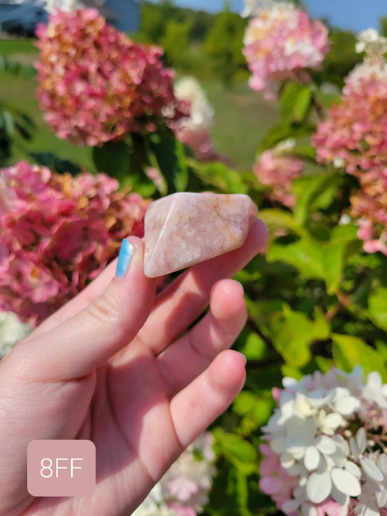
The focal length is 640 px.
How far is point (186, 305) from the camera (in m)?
0.50
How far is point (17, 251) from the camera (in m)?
0.47
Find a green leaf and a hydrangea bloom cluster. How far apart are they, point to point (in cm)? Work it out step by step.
Green leaf: pixel (169, 158), depth ≈ 58.7 cm
Hydrangea bloom cluster: pixel (99, 79), depth ≈ 56.0 cm
Gap in the image plane ≈ 8.9 cm
Depth gap = 58.7 - 56.0 = 2.7 cm
Straight-line distance = √(gap in the image plane² + depth gap²) = √(8.9² + 2.7²) = 9.3 cm
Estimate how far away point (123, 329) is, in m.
0.40
